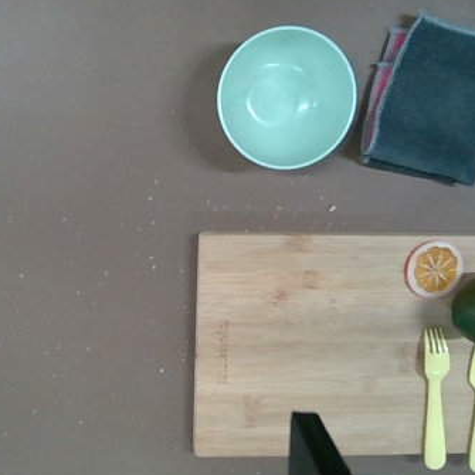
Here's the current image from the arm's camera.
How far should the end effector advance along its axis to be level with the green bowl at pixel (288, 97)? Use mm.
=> Still 356 mm.
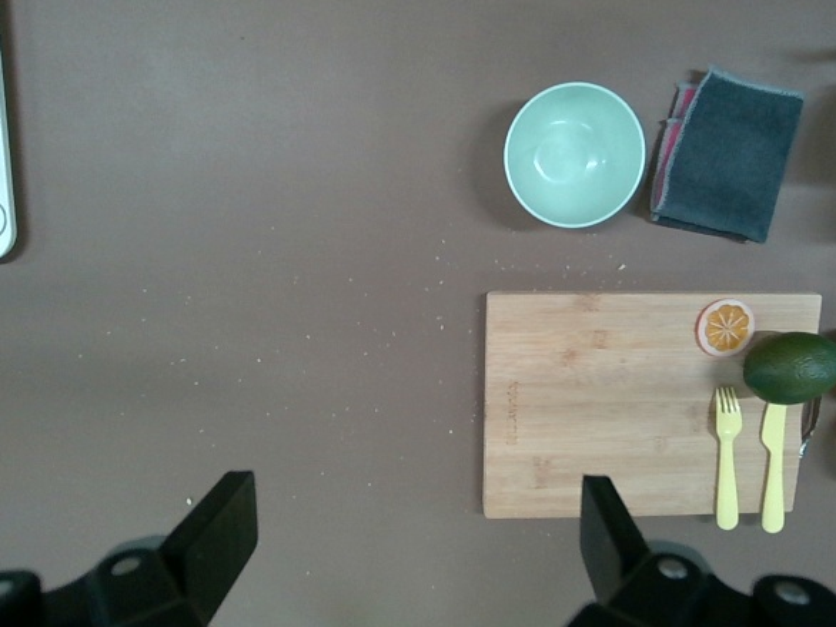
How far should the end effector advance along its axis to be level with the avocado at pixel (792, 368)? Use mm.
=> Still 318 mm.
